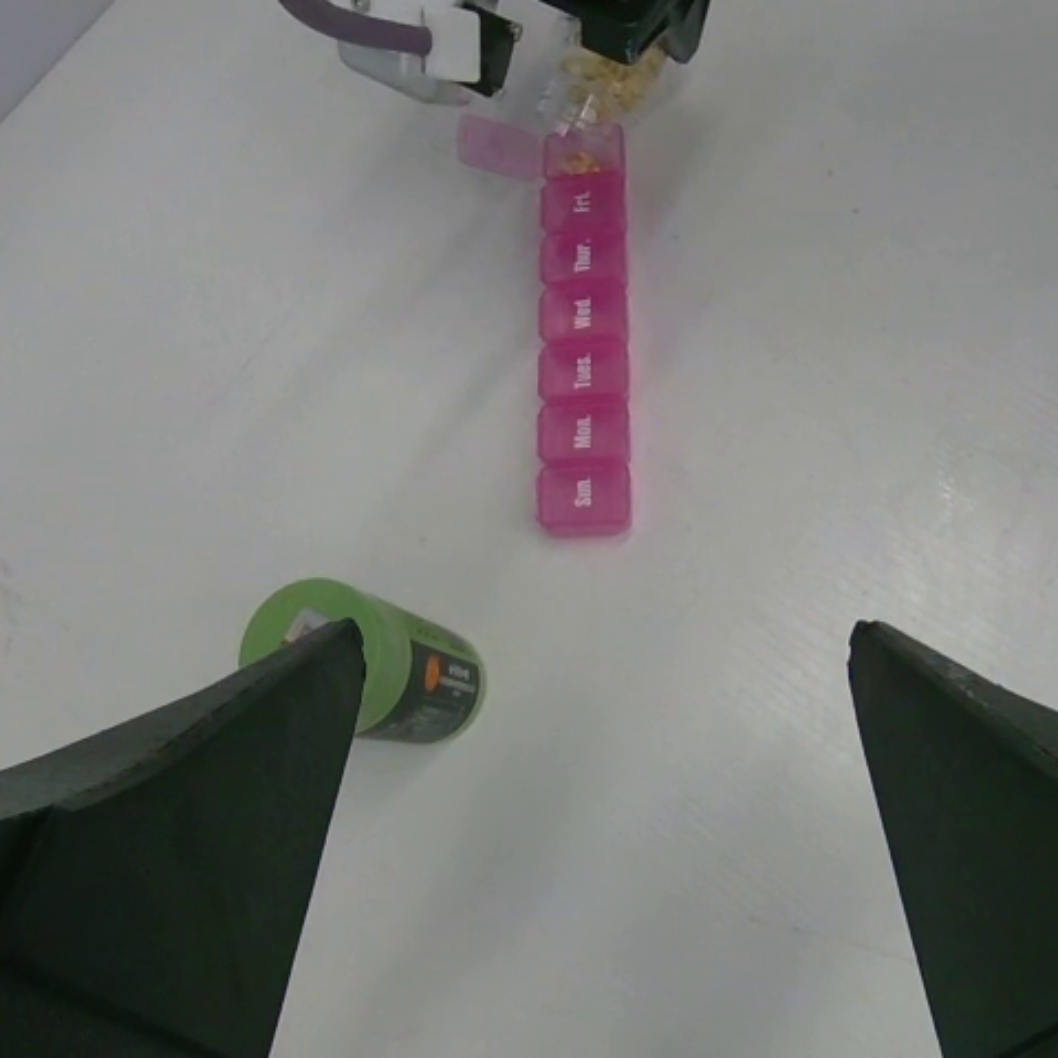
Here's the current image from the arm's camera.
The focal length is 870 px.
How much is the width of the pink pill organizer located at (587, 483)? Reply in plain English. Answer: Best guess: 0.038 m.
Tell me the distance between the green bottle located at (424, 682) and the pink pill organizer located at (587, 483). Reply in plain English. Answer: Somewhere around 0.108 m.
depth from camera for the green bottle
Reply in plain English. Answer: Roughly 0.305 m from the viewpoint.
